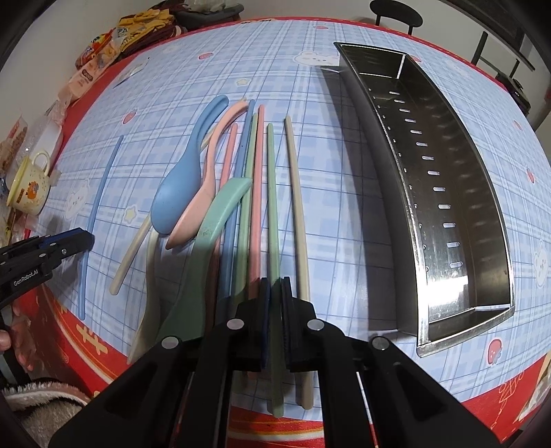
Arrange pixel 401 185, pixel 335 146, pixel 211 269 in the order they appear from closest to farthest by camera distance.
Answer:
pixel 401 185, pixel 211 269, pixel 335 146

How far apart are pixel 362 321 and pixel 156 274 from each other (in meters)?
0.152

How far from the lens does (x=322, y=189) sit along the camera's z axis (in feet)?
0.489

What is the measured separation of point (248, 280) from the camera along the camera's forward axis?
132 mm

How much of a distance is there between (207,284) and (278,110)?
165 mm

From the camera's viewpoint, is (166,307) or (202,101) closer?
(166,307)

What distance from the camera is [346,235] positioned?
137mm

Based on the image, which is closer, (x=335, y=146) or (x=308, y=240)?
(x=308, y=240)

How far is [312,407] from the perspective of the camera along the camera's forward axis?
10.2 centimetres

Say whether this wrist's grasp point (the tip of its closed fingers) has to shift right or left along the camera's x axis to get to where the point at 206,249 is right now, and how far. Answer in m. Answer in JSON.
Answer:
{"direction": "left", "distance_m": 0.042}

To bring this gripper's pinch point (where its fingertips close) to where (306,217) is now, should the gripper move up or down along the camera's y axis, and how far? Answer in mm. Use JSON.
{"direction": "up", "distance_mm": 45}

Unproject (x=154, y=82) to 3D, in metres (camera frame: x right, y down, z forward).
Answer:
(-0.201, -0.246, 0.249)

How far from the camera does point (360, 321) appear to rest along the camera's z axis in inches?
4.63

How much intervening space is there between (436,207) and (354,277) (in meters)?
0.092

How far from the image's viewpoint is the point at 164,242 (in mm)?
151

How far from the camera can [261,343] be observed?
2.82 inches

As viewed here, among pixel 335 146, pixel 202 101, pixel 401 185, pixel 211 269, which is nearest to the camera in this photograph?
pixel 401 185

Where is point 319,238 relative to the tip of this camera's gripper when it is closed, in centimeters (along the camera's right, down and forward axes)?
(2.8, -3.0, 0.9)

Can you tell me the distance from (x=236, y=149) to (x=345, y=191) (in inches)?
3.84

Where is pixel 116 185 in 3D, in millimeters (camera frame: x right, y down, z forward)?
(-172, -48, 181)

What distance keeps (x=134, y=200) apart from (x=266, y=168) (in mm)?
129

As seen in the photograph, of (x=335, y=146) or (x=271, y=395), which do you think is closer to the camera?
(x=271, y=395)

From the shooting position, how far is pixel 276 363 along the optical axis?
0.370 feet

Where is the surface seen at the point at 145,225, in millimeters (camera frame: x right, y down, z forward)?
(-108, -3, 155)

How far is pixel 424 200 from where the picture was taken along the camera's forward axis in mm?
136

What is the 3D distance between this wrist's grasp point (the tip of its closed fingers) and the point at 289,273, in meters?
0.013

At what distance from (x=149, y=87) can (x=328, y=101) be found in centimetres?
28.6
